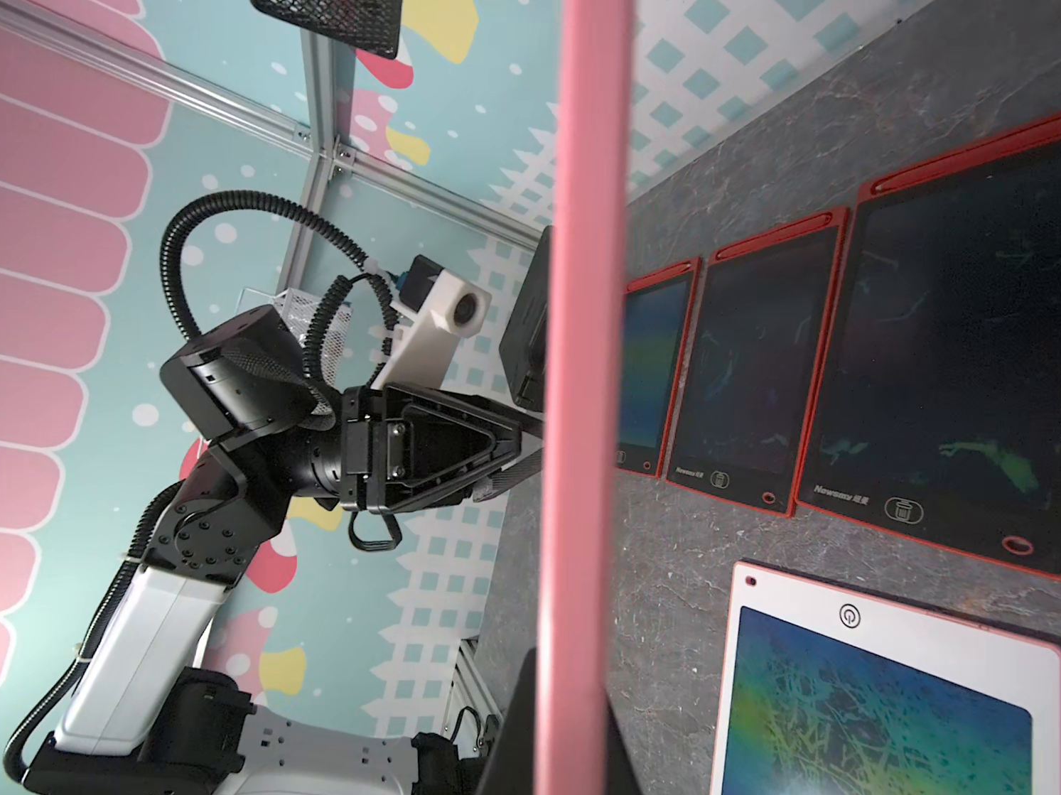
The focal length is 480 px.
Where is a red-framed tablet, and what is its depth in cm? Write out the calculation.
Position in the image: (771, 276)
Edges: (727, 501), (779, 226)
Span in pixels = √((779 − 727)² + (501 − 226)²) = 280 px
Actual span ≈ 22.5 cm
Depth = focal length × actual span / span in pixels = 480 × 22.5 / 280 = 38.6 cm
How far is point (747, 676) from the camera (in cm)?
34.6
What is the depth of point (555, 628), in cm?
5.1
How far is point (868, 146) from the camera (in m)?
0.35
